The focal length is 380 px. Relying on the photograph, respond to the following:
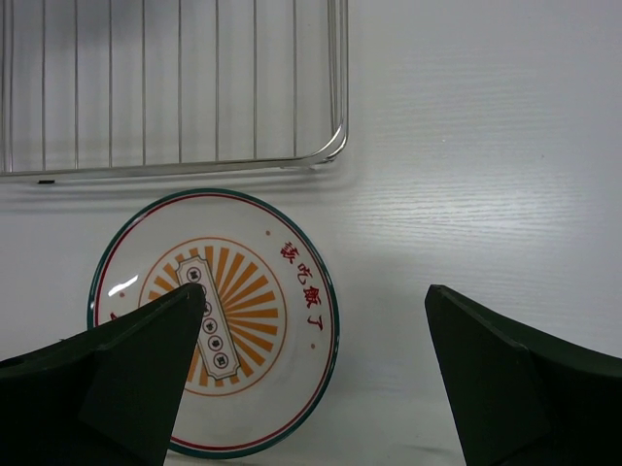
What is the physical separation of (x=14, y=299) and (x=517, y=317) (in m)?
0.413

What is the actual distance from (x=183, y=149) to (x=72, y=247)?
13.0 centimetres

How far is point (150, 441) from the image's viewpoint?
4.08 inches

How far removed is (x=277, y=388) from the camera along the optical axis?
11.11 inches

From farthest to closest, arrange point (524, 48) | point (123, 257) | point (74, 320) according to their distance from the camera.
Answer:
point (74, 320), point (123, 257), point (524, 48)

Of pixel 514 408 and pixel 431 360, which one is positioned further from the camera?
pixel 431 360

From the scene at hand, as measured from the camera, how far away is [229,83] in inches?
11.90

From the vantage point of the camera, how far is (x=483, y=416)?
0.100m

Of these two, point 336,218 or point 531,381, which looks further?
point 336,218

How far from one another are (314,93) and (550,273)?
21.3cm

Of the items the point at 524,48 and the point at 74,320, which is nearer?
the point at 524,48

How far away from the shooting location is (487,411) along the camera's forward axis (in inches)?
3.84

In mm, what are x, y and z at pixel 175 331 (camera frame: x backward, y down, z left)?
(-122, 30, 46)

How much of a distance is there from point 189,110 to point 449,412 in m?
0.304

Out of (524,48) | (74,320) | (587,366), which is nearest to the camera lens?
(587,366)

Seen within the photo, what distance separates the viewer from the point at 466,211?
27.0 cm

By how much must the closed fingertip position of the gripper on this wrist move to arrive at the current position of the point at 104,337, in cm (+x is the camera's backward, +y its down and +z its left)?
(5.8, 0.2, 4.9)

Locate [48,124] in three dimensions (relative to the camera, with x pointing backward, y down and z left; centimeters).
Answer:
(-33.0, -9.9, 23.6)

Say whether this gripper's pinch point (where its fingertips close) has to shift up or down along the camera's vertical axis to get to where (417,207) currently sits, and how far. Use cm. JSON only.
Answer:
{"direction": "up", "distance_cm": 4.3}

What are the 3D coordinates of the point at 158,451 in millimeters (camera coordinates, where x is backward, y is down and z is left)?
(-109, 62, 46)

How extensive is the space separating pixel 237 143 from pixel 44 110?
0.601 ft

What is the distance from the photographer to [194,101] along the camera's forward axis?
0.307m

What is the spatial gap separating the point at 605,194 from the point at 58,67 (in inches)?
17.45

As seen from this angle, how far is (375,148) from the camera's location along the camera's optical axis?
28.1 centimetres

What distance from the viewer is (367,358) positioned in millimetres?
280

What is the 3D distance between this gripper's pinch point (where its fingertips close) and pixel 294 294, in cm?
13.6

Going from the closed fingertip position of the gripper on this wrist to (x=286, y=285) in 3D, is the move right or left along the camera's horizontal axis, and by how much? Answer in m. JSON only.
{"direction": "left", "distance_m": 0.021}
